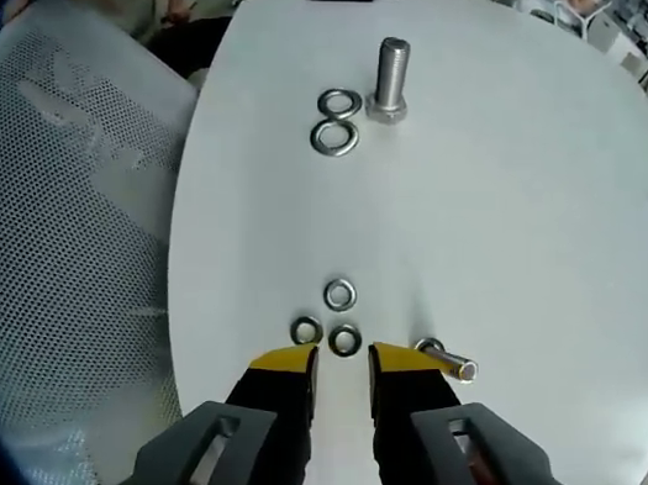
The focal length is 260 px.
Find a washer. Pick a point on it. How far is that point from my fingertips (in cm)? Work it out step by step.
Where the fingertips would meet: at (355, 337), depth ~ 12.8 cm
Washer: at (346, 328), depth ~ 14.4 cm
Forward = object depth - fingertip depth = 14.4 - 12.8 = 1.6 cm
Right of the fingertips ~ -0.4 cm
Down from the fingertips ~ 0.1 cm
Total distance = sqrt(forward**2 + right**2 + down**2) = sqrt(1.6**2 + (-0.4)**2 + 0.1**2) = 1.7 cm
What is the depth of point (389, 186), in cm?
17.1
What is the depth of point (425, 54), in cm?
22.0
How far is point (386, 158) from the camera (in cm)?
17.9
